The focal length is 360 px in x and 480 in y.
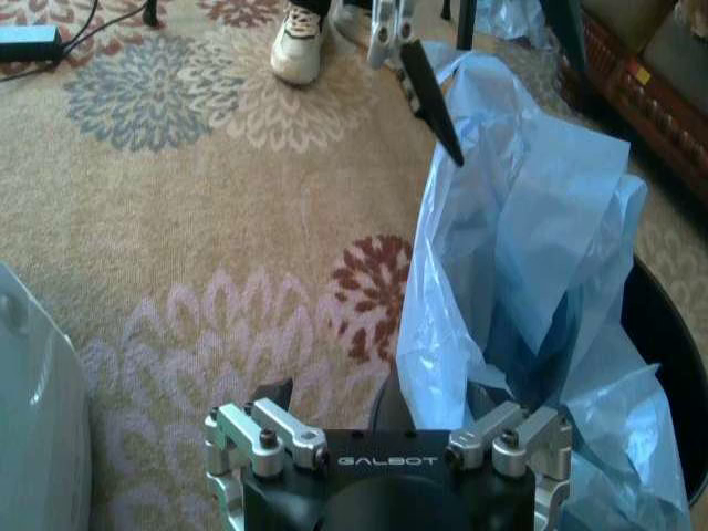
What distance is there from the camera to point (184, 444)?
431mm

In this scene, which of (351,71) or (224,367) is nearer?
(224,367)

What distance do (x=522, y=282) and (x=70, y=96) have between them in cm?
84.9

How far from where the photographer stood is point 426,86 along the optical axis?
8.48 inches

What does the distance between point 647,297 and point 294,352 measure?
404 millimetres

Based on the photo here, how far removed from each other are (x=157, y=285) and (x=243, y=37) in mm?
593

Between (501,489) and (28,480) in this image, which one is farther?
(28,480)

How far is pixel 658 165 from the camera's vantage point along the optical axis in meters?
0.871

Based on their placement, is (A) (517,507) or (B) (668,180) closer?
(A) (517,507)

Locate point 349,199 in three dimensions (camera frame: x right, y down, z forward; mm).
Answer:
(-16, -104, 680)

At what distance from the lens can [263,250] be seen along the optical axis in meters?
0.590

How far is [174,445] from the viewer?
0.430 m

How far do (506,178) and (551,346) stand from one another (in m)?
0.098

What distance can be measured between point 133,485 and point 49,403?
130mm

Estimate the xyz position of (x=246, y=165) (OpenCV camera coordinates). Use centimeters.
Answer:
(-21.1, -15.3, 68.1)

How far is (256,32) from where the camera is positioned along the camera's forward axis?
0.923 m

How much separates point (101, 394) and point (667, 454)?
55.0 cm

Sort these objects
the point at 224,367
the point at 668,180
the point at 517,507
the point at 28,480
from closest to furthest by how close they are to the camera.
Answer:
the point at 517,507 → the point at 28,480 → the point at 224,367 → the point at 668,180

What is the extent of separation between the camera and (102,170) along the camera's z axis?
61.7 cm

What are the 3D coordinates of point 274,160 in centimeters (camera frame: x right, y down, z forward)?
(-16.0, -16.3, 69.8)

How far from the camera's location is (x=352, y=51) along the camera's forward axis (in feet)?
3.130

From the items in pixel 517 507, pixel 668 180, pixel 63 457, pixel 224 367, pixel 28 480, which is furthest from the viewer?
pixel 668 180

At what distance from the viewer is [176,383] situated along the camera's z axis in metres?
0.464
